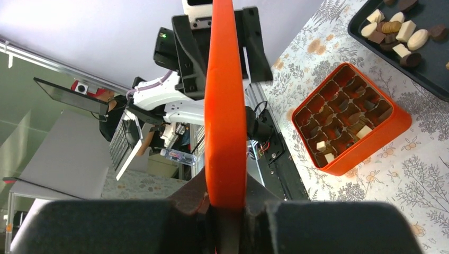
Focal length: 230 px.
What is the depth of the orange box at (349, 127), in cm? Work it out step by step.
Physical span ~ 19.1 cm
Edges: (313, 91), (374, 152)
Apparent span = sqrt((374 - 313)**2 + (152 - 91)**2) = 86 px
Distance = focal length * physical span / apparent span = 230 * 19.1 / 86 = 51.1 cm
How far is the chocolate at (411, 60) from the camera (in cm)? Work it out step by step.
Physical span ~ 4.0 cm
Edges: (400, 65), (421, 57)
Apparent span = sqrt((421 - 400)**2 + (65 - 57)**2) = 22 px
Distance = focal length * physical span / apparent span = 230 * 4.0 / 22 = 41.8 cm
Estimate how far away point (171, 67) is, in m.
0.40
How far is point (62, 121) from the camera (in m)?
2.41
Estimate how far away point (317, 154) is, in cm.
49.9
